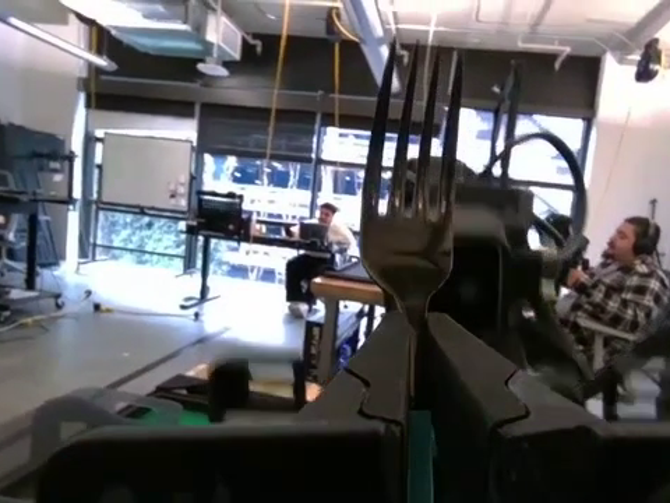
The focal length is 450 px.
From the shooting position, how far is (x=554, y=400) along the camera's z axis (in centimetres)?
6.2

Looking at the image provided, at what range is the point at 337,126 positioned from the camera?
189.75 inches

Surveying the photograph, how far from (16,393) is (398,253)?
299.0 centimetres

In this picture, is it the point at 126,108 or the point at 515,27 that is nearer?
the point at 515,27

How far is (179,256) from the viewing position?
4794mm

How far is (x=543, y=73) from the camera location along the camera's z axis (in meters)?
4.621

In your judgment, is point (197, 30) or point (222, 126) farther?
point (222, 126)

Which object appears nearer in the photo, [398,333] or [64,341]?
[398,333]

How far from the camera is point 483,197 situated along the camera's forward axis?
0.786 feet

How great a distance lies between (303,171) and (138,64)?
2126mm

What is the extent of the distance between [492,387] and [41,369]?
10.884 ft

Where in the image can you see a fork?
(413, 208)

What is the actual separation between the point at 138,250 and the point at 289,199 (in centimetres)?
163.4

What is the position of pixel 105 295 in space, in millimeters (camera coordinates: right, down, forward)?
(-2049, 396, 4243)

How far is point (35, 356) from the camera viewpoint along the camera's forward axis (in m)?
2.989

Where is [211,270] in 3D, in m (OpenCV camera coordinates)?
(-1.225, 0.190, 4.668)

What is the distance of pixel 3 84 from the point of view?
13.726 ft

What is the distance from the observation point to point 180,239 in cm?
480.2
